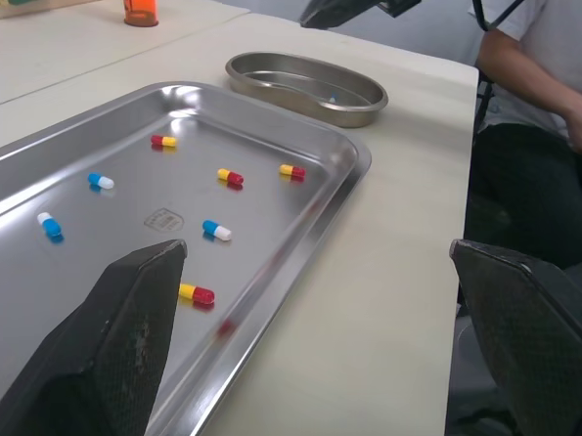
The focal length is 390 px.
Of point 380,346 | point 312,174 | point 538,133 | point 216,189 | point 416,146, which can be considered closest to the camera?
point 380,346

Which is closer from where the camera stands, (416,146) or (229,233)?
(229,233)

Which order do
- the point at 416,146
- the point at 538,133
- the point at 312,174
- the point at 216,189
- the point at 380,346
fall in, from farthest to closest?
the point at 538,133, the point at 416,146, the point at 312,174, the point at 216,189, the point at 380,346

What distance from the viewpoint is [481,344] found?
0.088 m

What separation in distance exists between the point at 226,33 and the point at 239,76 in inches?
9.02

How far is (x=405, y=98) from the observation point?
473mm

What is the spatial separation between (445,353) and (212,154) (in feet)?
0.728

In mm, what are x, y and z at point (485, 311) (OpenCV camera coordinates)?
(44, 21, 87)

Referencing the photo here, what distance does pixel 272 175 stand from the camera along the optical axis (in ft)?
1.001

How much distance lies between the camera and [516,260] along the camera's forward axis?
0.079 m

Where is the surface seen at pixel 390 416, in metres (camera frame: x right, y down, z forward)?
(0.045, 0.090, 0.174)

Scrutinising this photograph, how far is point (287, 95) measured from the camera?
38.0 cm

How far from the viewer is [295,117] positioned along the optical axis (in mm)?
332

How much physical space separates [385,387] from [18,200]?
244 millimetres

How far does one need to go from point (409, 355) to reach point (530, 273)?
0.141 meters

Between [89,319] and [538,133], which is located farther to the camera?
[538,133]

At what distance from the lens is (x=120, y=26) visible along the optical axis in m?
0.532

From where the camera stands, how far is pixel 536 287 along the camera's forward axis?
0.071m

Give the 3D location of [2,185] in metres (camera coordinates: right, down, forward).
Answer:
(-0.180, -0.020, 0.236)

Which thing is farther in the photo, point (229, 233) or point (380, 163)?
point (380, 163)

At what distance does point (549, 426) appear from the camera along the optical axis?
0.219 feet

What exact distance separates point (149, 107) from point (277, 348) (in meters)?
0.245

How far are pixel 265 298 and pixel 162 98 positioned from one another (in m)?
0.243
